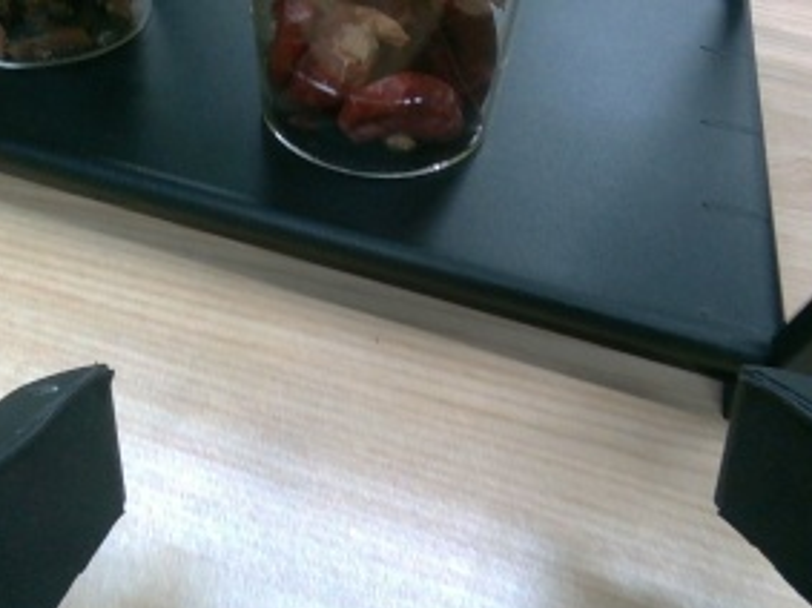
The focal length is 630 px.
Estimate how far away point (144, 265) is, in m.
0.149
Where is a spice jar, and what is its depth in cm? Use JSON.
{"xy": [383, 67], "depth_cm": 14.2}
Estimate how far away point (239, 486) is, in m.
0.118
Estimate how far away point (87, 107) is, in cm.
16.4
